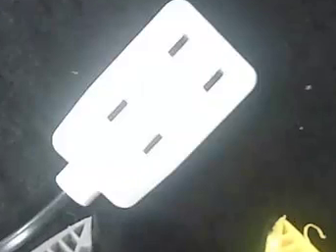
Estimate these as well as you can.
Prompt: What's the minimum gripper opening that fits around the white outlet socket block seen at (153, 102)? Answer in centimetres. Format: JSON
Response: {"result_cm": 3}

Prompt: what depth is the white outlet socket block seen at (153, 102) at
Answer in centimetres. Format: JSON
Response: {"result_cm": 12}

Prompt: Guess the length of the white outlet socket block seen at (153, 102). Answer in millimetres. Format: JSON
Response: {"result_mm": 59}

